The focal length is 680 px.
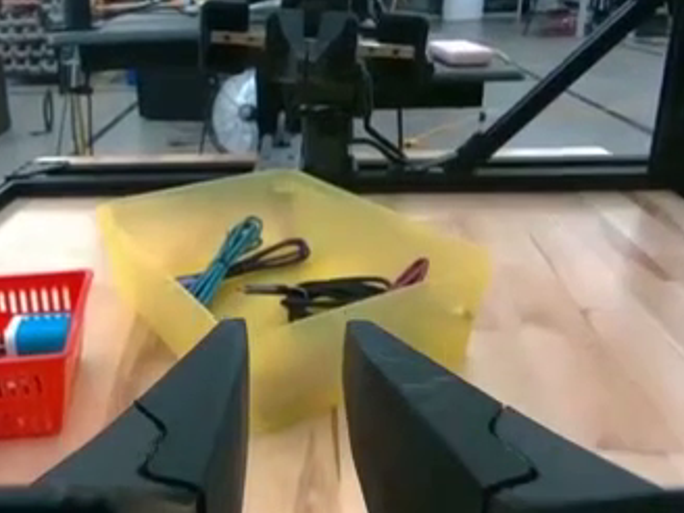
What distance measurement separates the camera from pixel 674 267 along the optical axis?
0.601 metres

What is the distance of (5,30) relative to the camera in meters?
3.660

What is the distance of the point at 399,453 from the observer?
8.3 centimetres

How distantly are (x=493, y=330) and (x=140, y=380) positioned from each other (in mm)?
247

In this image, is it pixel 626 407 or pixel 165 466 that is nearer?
pixel 165 466

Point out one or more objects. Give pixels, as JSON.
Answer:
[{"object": "teal tie", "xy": [228, 253]}]

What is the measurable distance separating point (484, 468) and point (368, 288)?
423 mm

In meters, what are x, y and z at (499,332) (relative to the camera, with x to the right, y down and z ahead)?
(0.107, 0.053, 0.498)

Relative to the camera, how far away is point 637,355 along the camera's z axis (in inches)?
18.79

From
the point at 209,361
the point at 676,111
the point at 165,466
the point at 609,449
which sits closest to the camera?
the point at 165,466

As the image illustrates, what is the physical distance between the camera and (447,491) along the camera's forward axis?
0.071 metres

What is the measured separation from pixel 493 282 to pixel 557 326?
74mm

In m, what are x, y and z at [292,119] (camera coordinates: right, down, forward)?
(-0.053, -0.142, 0.698)

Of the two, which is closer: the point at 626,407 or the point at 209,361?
the point at 209,361

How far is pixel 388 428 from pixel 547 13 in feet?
14.711

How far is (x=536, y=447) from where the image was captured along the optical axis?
70mm

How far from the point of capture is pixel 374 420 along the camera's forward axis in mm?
91

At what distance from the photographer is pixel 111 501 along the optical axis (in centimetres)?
3.4
